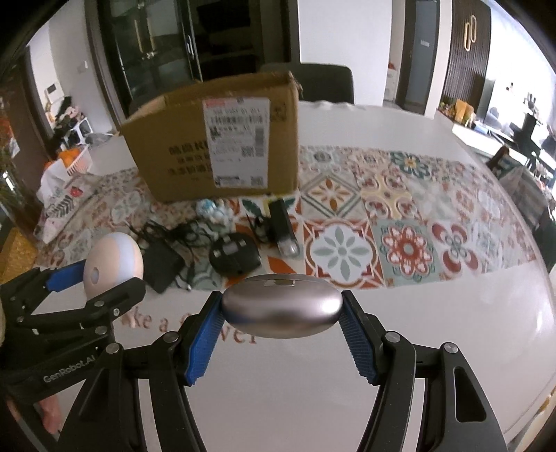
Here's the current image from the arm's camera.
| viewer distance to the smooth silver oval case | 94 mm. |
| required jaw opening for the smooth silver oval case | 32 mm. |
